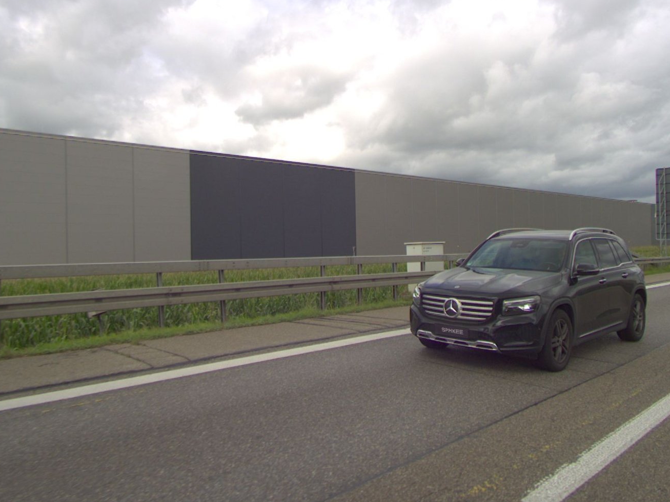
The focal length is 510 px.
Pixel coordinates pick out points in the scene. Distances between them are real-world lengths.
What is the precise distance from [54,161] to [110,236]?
9.58 metres

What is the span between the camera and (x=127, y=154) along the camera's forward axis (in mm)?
56380

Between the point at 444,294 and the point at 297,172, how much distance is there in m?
68.7

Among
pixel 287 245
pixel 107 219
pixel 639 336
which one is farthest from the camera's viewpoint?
pixel 287 245

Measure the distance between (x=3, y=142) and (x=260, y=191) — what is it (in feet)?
103

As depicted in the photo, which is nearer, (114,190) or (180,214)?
(114,190)

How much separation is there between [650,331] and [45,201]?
54.9 meters

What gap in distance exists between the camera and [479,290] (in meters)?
6.39

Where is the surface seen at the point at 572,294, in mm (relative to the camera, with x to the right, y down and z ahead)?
(2828, 495, 6392)

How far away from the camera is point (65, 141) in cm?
5158

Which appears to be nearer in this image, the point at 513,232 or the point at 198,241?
the point at 513,232

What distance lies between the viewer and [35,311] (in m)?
7.05

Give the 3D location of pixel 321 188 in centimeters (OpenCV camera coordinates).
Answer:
(-214, -917, 7722)

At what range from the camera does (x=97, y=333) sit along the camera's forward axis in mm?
14134

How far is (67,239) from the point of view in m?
51.9

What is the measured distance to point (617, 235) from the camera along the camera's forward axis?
8.14 m

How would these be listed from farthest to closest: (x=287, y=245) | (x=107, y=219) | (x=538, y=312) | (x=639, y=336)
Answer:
1. (x=287, y=245)
2. (x=107, y=219)
3. (x=639, y=336)
4. (x=538, y=312)

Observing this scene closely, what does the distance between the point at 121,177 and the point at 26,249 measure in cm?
1254

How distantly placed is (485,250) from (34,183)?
176ft

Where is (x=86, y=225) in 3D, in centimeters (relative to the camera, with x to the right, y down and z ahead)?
(-2706, -262, 5312)

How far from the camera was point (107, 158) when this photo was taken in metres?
54.8

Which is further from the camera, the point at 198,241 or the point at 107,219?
the point at 198,241

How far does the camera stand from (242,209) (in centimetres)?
6724
